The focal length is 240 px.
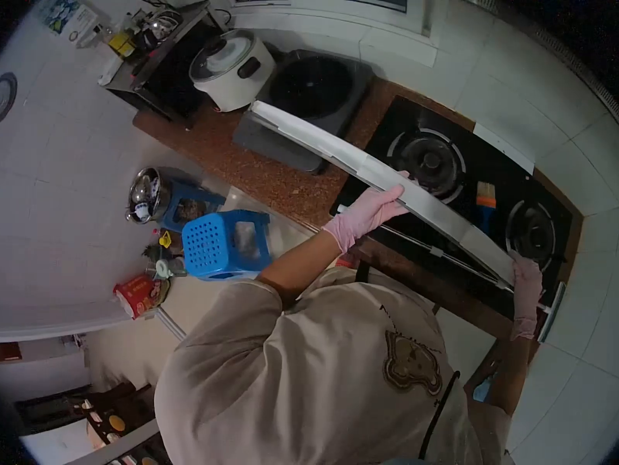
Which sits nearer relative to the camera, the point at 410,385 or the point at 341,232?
the point at 410,385

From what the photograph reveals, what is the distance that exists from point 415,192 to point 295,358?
15.91 inches

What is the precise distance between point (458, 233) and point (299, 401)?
0.437 metres

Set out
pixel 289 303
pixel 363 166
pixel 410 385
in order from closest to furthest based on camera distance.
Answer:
pixel 410 385 < pixel 289 303 < pixel 363 166

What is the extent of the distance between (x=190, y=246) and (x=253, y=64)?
870 mm

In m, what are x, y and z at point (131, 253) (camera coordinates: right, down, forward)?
(-1.236, 0.147, 1.305)

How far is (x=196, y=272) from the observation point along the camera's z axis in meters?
1.089

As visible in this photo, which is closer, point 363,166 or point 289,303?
point 289,303

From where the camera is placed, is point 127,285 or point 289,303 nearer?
point 289,303

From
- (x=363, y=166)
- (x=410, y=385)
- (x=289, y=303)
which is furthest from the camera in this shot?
(x=363, y=166)

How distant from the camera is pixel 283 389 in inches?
6.36

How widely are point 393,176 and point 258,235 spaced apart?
3.228 ft

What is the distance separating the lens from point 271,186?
676mm

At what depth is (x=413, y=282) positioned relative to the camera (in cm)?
60.0

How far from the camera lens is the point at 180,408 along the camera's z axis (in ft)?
0.383

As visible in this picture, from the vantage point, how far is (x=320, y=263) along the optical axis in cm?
43.4

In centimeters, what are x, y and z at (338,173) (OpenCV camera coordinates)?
(7.7, -15.7, 62.5)

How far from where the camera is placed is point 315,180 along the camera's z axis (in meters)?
0.642

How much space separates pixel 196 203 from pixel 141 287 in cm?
70.7

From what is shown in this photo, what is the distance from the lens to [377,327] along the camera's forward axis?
0.251 meters

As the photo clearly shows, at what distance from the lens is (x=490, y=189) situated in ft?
1.658

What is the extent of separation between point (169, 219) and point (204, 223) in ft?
1.268

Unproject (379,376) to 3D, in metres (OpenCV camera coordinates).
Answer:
(0.066, 0.141, 0.194)
